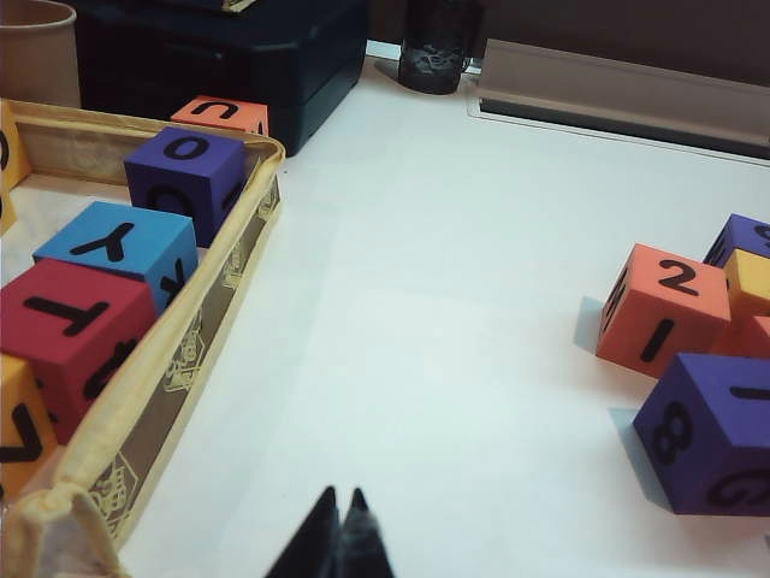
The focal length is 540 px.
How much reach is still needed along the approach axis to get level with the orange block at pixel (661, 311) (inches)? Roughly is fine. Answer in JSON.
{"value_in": 7}

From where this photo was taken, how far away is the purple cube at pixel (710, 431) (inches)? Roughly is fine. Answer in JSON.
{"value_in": 9}

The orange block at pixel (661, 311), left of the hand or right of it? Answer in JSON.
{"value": "right"}

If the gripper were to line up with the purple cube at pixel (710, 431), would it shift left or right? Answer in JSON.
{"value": "right"}

